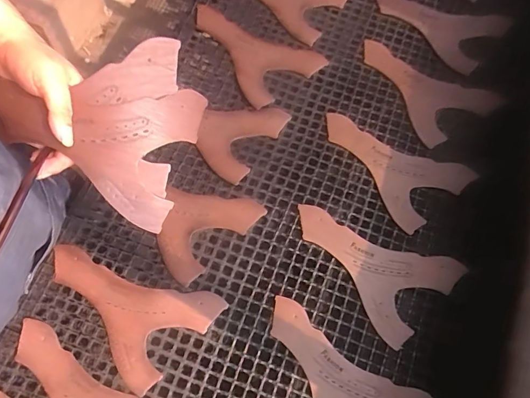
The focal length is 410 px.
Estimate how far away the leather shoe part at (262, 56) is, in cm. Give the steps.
Edge pixels: (196, 8), (327, 64)
True size: about 23.8 cm
Apparent size = sqrt((327 - 196)^2 + (64 - 8)^2) = 142 px
Depth = focal length * true size / apparent size = 410 * 23.8 / 142 = 68.7 cm
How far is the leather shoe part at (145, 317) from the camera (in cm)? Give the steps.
Edge pixels: (54, 271), (161, 375)
True size: about 19.7 cm
Apparent size = sqrt((161 - 54)^2 + (375 - 271)^2) = 149 px
Depth = focal length * true size / apparent size = 410 * 19.7 / 149 = 54.2 cm
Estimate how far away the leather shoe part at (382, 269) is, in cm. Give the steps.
Edge pixels: (302, 235), (412, 331)
True size: about 20.3 cm
Apparent size = sqrt((412 - 302)^2 + (331 - 235)^2) = 146 px
Depth = focal length * true size / apparent size = 410 * 20.3 / 146 = 57.0 cm
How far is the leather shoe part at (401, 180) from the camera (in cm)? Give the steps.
Edge pixels: (329, 112), (425, 222)
True size: about 22.4 cm
Apparent size = sqrt((425 - 329)^2 + (222 - 112)^2) = 146 px
Depth = focal length * true size / apparent size = 410 * 22.4 / 146 = 62.9 cm
